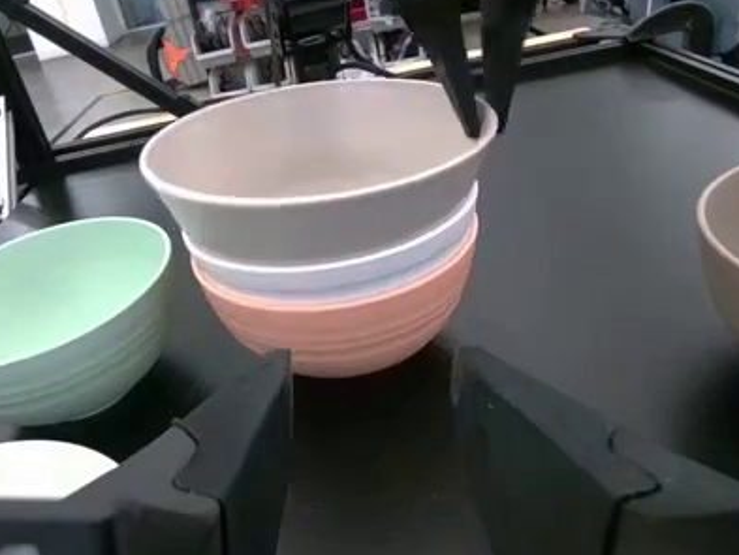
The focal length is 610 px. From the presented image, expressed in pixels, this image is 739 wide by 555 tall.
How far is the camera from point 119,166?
620 millimetres

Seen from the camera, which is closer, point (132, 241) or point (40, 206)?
point (132, 241)

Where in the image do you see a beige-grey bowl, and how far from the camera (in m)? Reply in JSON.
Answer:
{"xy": [320, 164], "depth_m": 0.370}

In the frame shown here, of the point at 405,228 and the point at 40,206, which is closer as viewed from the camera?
the point at 405,228

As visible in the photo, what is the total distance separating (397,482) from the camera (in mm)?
248

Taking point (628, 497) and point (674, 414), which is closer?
point (628, 497)

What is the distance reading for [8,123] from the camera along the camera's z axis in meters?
0.57

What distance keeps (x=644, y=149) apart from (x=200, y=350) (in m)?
0.36

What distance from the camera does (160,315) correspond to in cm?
30.0

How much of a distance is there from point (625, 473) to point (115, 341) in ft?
0.83

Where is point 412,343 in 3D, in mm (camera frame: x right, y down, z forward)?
(19, 30, 280)

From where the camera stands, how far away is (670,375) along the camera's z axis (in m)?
0.29

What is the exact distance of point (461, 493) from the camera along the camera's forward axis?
246 mm

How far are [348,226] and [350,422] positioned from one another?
0.10 m

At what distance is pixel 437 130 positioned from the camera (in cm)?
32.8

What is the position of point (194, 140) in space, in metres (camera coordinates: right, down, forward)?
(-0.098, -0.076, 0.325)

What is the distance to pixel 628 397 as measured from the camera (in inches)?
11.25

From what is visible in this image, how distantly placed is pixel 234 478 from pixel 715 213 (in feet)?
0.98
